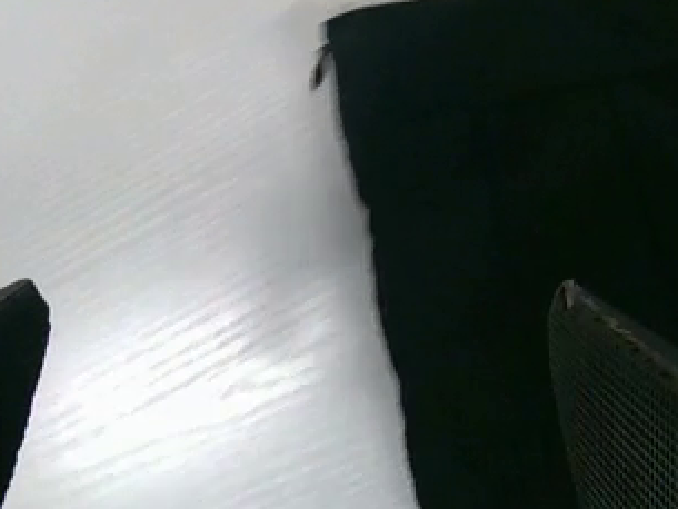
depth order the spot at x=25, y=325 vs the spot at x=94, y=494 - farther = The spot at x=94, y=494.
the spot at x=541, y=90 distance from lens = 28.1 cm.
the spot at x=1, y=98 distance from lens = 30.0 cm.
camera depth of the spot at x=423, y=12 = 28.2 cm.
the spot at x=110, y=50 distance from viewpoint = 29.6 cm.
